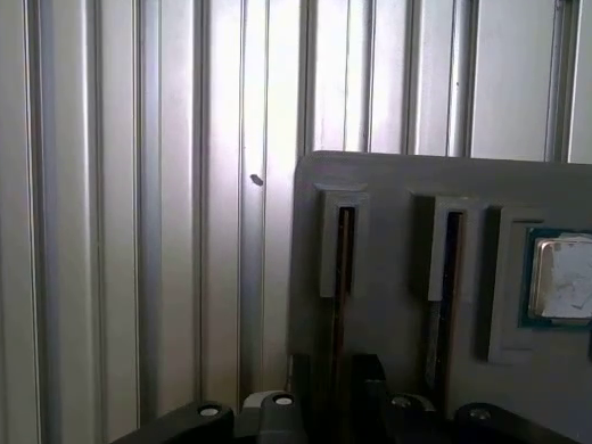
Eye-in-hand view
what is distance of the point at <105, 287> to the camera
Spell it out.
seventeen centimetres

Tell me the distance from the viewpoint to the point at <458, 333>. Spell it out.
seventeen centimetres

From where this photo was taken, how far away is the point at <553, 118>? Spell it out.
seventeen centimetres

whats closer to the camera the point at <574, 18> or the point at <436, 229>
the point at <436, 229>

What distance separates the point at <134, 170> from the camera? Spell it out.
seventeen centimetres

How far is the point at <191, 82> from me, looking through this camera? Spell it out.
seventeen centimetres

